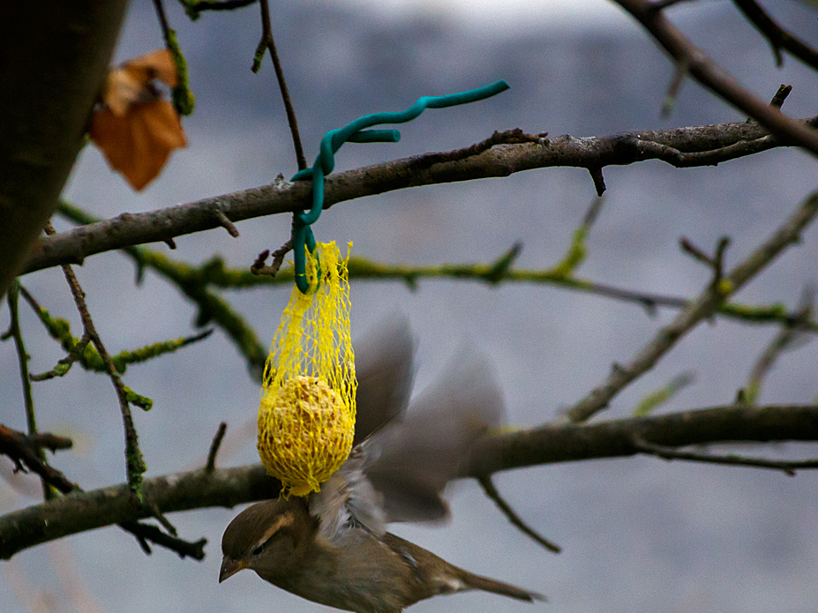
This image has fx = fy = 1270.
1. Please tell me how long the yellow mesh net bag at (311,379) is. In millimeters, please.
106 millimeters
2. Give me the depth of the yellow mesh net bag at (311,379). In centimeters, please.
55.0 centimeters
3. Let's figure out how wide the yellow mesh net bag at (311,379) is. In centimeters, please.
3.8 centimeters
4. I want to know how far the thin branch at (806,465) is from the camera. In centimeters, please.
60.9 centimeters
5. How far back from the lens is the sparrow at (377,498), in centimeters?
59.8 centimeters
